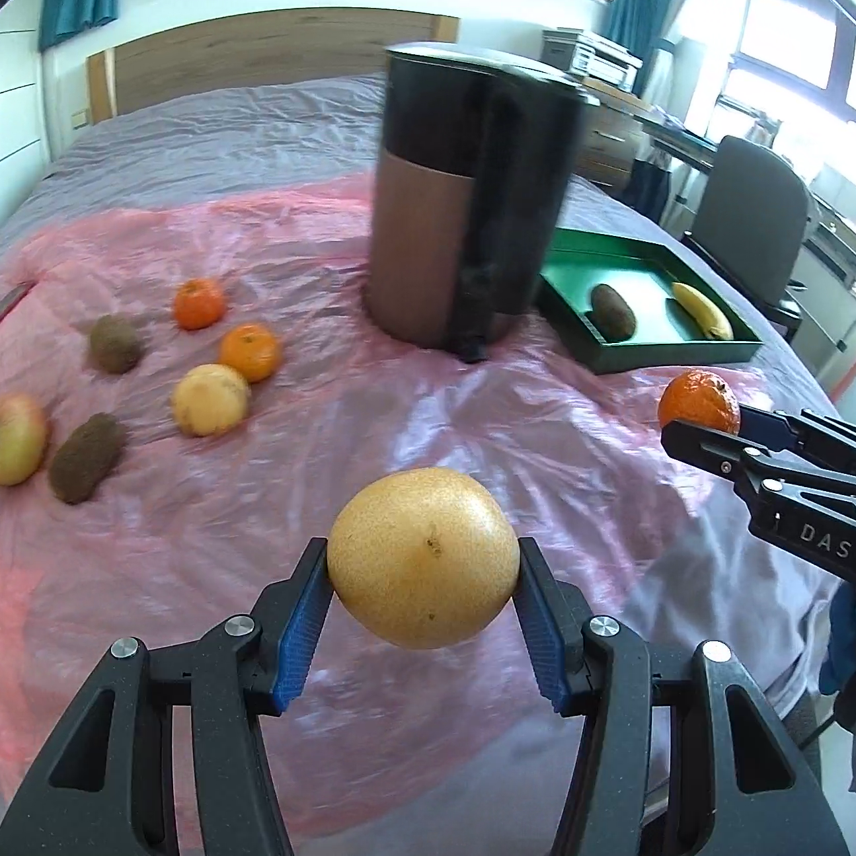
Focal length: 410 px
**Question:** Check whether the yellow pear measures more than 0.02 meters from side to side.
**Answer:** yes

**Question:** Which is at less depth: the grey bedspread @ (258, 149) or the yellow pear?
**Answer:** the yellow pear

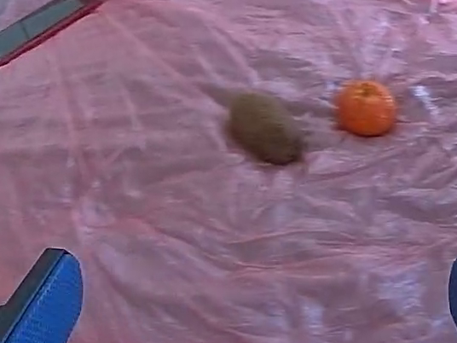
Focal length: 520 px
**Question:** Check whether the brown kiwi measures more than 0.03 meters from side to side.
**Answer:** yes

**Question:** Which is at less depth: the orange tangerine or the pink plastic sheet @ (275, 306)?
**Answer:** the pink plastic sheet

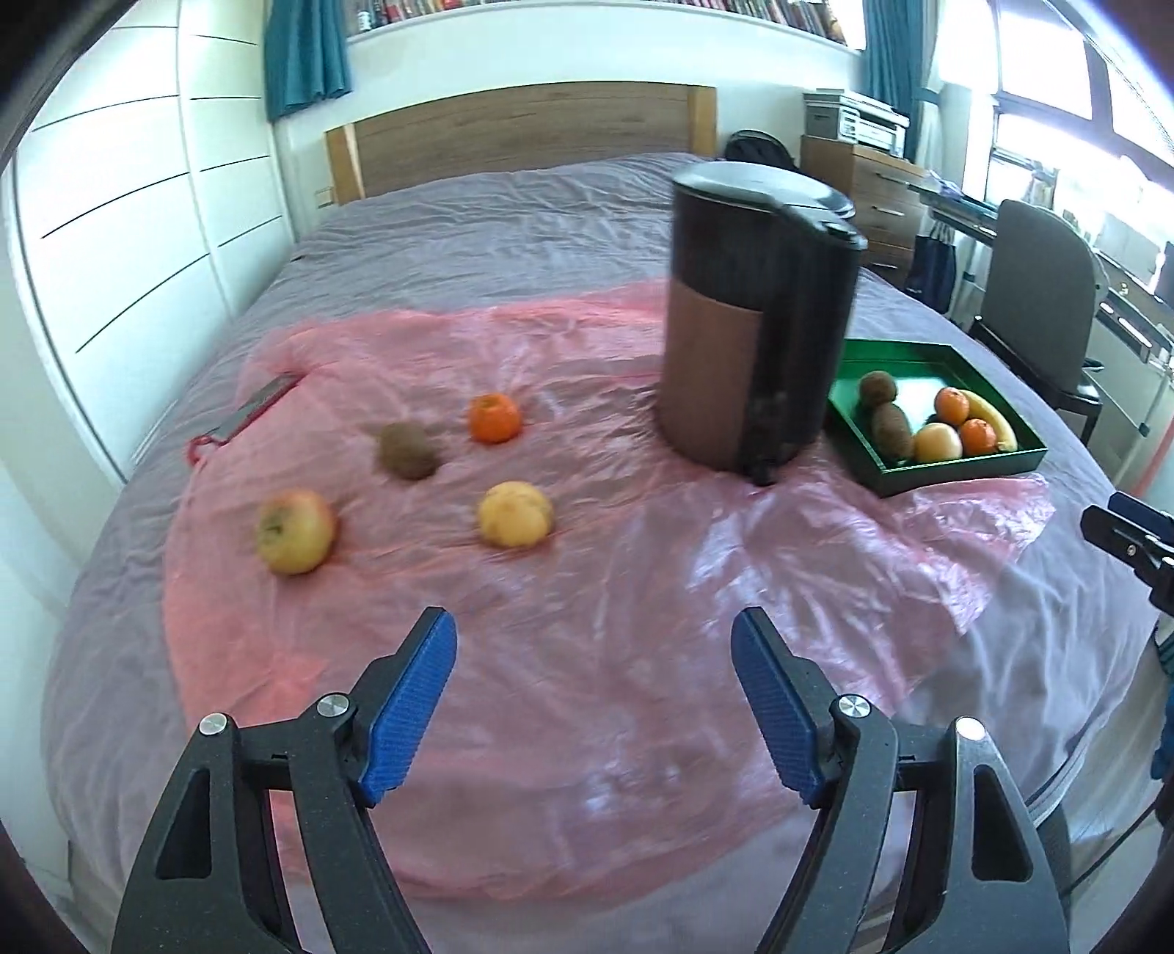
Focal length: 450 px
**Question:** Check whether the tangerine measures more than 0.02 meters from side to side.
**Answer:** yes

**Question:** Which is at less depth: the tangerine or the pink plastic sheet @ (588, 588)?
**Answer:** the pink plastic sheet

